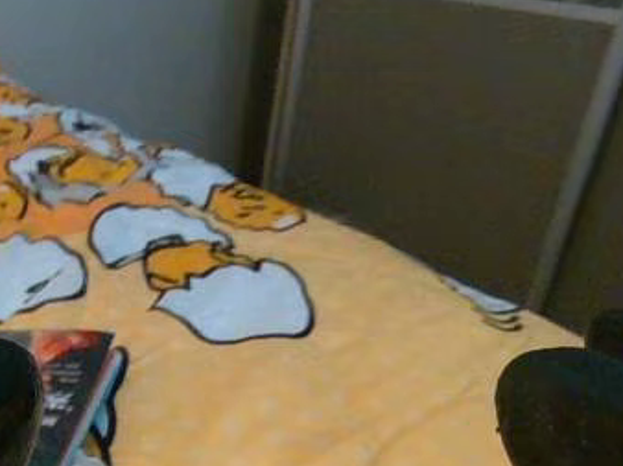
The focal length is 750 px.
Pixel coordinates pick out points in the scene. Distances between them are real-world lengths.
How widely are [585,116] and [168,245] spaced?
2.569ft

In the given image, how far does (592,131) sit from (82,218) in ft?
2.674

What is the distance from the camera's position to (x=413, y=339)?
0.555 metres

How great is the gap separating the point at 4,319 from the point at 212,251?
200mm

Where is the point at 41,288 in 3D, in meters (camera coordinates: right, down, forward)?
(-0.202, 0.041, 0.541)

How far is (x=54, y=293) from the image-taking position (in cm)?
53.7

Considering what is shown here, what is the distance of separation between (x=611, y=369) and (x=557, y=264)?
1.218 metres

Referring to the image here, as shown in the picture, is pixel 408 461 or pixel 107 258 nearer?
pixel 408 461

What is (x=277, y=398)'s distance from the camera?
45.5cm

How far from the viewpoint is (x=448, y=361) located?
537 mm

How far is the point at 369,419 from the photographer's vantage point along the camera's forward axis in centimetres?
45.4

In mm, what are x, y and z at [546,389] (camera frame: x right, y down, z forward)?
(29, 20, 95)

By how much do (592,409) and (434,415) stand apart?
15.76 inches

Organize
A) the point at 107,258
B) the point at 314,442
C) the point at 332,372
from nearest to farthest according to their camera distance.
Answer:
the point at 314,442, the point at 332,372, the point at 107,258

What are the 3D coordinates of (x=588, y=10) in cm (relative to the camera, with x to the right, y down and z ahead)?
(39.2, -31.5, 117.2)

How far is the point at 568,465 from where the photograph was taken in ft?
0.292

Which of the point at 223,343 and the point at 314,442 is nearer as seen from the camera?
the point at 314,442

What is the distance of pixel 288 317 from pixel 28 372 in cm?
46.3

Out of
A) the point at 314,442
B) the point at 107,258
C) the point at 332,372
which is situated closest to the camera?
the point at 314,442

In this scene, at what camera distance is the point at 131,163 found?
82.9 centimetres

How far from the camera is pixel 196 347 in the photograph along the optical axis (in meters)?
0.495

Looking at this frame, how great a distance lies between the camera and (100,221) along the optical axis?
667 millimetres
